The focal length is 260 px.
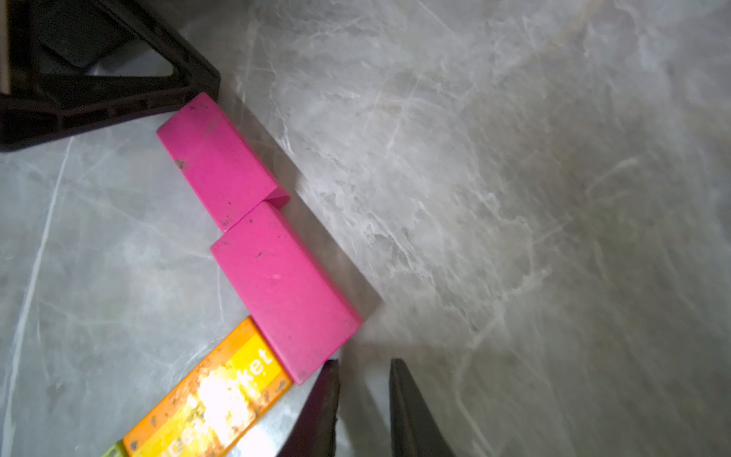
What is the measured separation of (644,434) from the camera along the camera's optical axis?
0.09m

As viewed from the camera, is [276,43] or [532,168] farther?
[276,43]

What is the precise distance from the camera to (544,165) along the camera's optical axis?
0.365 feet

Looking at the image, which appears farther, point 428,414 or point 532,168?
point 532,168

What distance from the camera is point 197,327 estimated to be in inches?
4.31

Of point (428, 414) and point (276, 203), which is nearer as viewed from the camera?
point (428, 414)

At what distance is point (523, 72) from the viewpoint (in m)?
0.12

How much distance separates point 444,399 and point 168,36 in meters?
0.17

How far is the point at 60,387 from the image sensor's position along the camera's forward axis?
0.11 m

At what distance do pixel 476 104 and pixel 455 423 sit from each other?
4.92 inches

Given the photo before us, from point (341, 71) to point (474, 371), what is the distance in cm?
14.0

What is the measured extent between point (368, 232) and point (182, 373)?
0.09m

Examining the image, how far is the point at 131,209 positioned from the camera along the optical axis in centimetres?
12.5

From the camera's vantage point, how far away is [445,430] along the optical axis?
0.307 ft

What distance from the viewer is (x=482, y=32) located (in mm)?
129

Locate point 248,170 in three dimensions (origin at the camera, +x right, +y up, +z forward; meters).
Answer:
(-0.048, 0.022, 0.107)

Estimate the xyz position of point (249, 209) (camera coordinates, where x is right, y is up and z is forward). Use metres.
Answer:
(-0.045, 0.007, 0.103)

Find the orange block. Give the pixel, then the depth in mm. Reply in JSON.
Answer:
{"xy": [214, 404], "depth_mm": 88}
